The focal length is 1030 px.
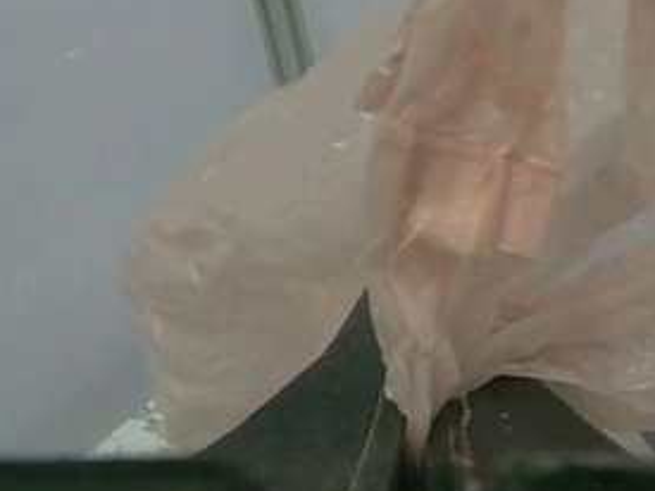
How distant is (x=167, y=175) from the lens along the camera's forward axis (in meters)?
0.87

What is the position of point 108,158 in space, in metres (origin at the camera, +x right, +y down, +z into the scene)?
(-0.169, -0.070, 0.825)

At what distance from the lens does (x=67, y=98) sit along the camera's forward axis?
78.3cm

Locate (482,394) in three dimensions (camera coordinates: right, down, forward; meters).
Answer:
(0.014, 0.013, 0.094)

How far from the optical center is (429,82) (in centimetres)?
6.1

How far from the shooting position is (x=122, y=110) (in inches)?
32.33

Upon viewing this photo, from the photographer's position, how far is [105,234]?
84.4 cm

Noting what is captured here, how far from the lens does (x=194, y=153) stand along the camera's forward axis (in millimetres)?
886

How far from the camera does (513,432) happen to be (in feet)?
0.28

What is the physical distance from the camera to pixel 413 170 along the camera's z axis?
6.3cm

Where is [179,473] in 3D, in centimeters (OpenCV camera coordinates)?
(-0.5, 0.8, 3.6)

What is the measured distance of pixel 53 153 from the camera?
78.8 centimetres
